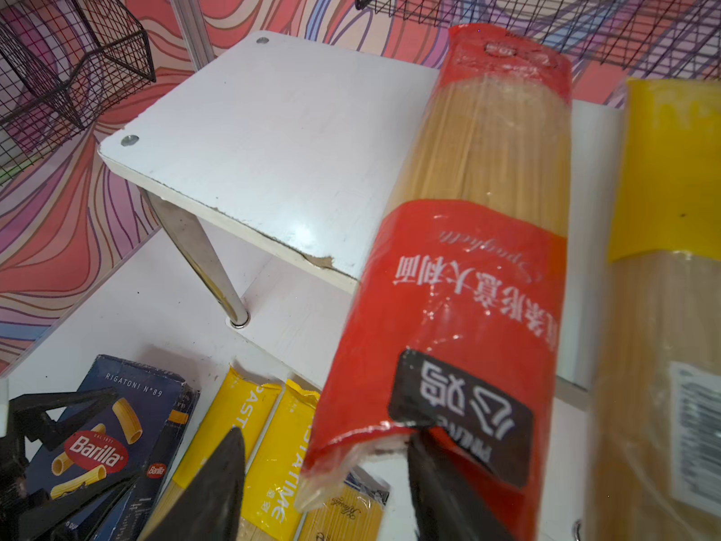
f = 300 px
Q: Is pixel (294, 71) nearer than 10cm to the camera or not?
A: no
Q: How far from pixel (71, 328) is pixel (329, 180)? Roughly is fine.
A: 59cm
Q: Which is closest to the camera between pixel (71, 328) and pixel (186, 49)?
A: pixel (71, 328)
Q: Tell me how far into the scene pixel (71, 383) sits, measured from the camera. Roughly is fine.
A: 43cm
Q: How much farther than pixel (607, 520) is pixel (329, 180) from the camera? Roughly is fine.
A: 9cm
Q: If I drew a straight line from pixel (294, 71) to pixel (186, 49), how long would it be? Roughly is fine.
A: 50cm
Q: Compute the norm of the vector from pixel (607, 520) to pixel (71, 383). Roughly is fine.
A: 63cm
